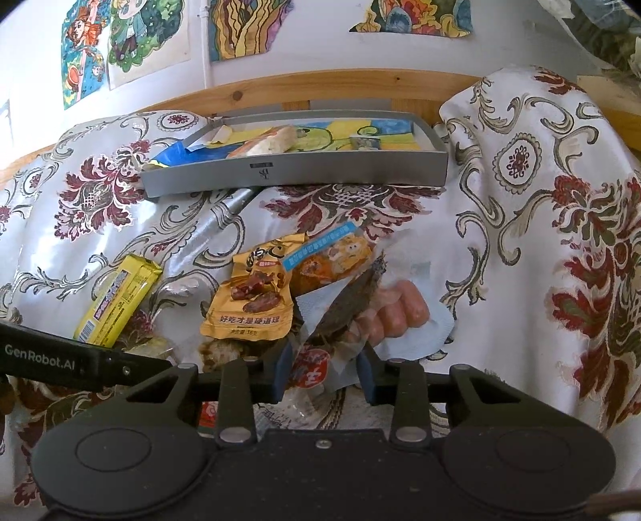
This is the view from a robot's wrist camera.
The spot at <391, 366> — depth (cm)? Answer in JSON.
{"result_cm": 9.5}
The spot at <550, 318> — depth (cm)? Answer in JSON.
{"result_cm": 12.3}
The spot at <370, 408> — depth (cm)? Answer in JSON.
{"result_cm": 14.0}
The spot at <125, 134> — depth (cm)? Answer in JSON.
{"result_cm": 36.3}
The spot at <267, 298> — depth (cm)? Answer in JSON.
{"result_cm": 19.7}
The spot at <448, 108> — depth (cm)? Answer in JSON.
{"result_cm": 33.7}
